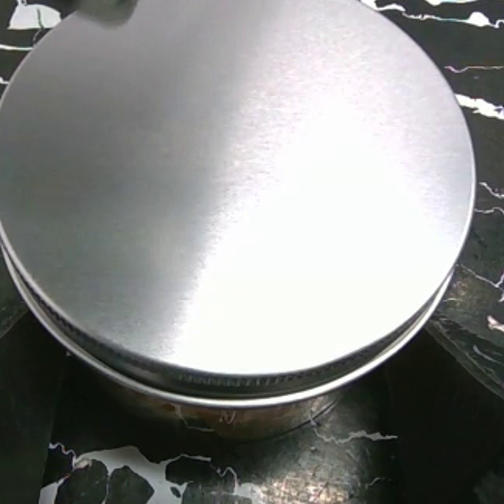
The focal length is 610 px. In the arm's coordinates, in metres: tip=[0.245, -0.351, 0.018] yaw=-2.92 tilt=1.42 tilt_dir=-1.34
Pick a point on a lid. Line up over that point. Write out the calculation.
Lid: at (229, 173)
Where the gripper would land: (231, 303)
Error right in the picture ≈ 0.001 m
Error up in the picture ≈ -0.004 m
Picture right, in the arm's axes = (cos(yaw), sin(yaw)) = (cos(-2.92), sin(-2.92)) = (-0.976, -0.220)
Picture up, in the arm's axes = (-sin(yaw), cos(yaw)) = (0.220, -0.976)
Move = error right · picture right + error up · picture up = 0.001 · (-0.976, -0.220) + (-0.004) · (0.220, -0.976) = (-0.002, 0.004) m
Target = tip + move = (0.245, -0.351) + (-0.002, 0.004) = (0.243, -0.347) m
Length of the move = √((-0.002)² + 0.004²) = 0.004 m
Already lined up (within 0.02 m)? 0.004 < 0.02, so yes
